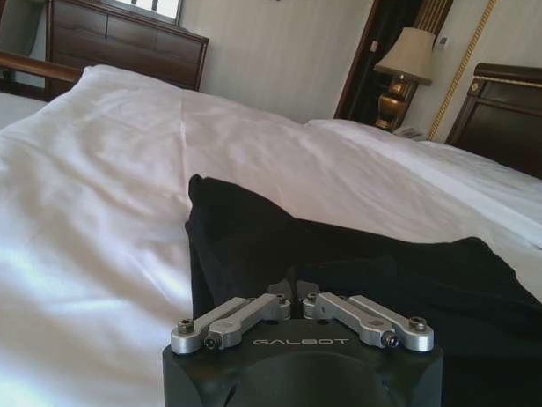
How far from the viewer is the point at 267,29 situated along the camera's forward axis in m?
3.385

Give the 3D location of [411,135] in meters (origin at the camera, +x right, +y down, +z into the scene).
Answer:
(0.966, -0.469, 2.383)

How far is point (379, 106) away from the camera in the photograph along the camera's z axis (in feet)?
8.803

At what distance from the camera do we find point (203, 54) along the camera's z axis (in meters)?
2.896

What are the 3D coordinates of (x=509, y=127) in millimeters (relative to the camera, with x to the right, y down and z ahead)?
(1365, -437, 1977)

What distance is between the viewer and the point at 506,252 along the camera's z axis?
2.351 ft

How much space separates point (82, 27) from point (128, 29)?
0.320 metres

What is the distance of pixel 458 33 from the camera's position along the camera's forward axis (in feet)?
7.964

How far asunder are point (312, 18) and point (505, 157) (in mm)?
2341

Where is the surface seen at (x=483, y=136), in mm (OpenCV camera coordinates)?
(1301, -412, 2112)

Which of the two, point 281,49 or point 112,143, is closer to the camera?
point 112,143

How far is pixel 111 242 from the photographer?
1.125ft

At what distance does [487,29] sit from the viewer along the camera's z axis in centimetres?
221.4

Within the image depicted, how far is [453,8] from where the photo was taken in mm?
2507

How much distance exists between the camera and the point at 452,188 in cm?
104.5

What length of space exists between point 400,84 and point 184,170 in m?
2.471

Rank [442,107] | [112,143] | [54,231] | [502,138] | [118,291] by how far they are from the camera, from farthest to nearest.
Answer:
[442,107] > [502,138] > [112,143] > [54,231] > [118,291]

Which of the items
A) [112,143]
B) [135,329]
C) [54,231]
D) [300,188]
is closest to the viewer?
[135,329]

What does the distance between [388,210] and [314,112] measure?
3288mm

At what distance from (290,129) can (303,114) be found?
8.719 ft

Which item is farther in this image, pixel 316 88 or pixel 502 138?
pixel 316 88

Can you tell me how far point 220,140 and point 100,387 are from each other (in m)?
0.681

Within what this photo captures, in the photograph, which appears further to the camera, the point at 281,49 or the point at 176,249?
the point at 281,49
